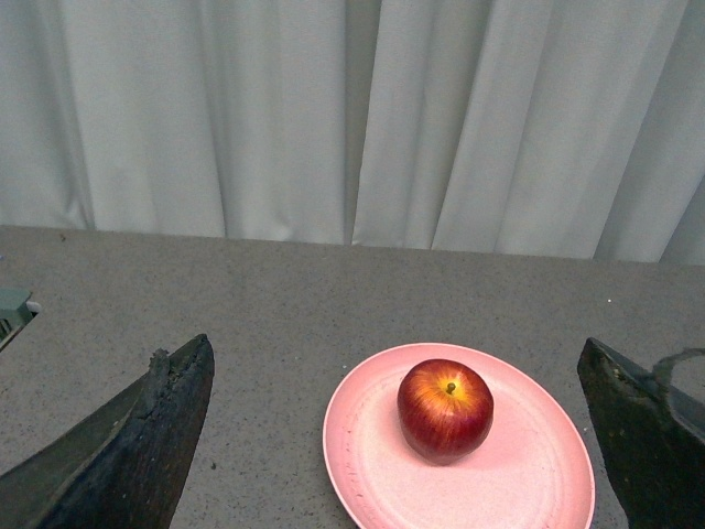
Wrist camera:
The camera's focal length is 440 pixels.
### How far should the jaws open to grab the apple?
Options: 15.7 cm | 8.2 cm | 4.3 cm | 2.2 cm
8.2 cm

